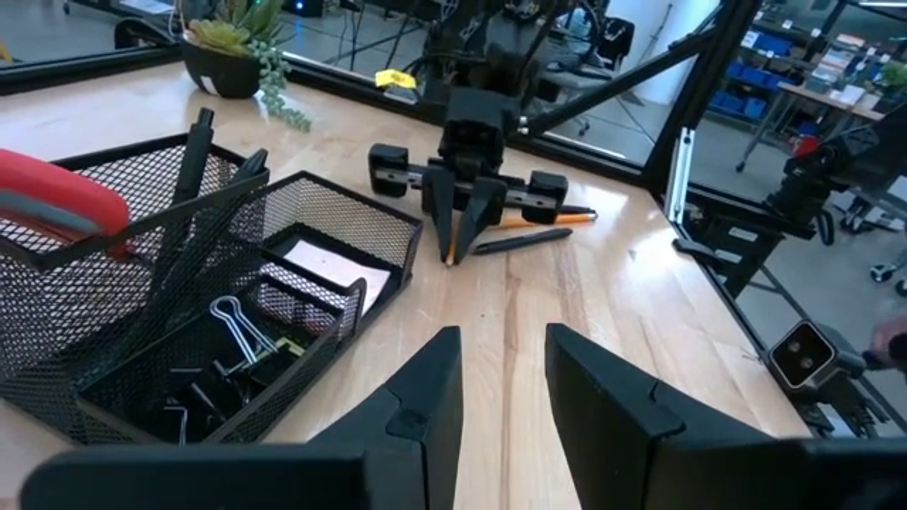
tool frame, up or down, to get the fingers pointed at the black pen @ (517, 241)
down
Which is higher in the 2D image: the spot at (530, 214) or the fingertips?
the spot at (530, 214)
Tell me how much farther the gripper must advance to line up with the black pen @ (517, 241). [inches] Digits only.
12
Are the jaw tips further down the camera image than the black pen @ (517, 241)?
yes
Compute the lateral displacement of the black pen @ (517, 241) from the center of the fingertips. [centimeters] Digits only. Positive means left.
-5
